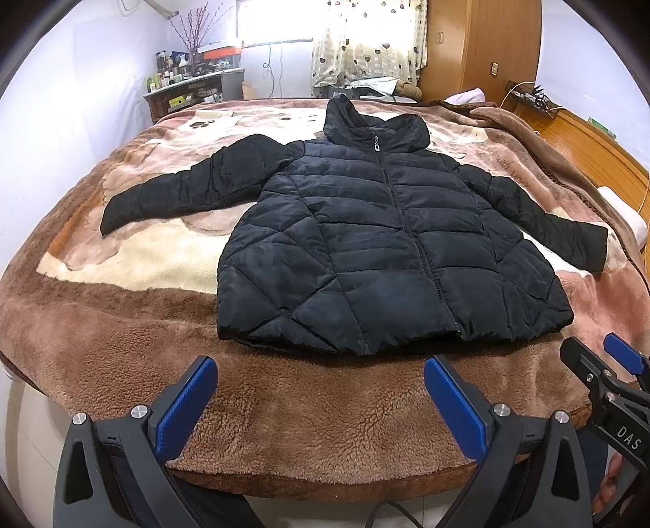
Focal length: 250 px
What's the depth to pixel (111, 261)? 33.4 centimeters
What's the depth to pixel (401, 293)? 25.9 centimeters
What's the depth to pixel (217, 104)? 101.4 centimeters
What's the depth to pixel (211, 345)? 25.0 centimeters
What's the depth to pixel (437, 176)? 46.8 centimeters
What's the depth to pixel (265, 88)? 161.7 centimeters
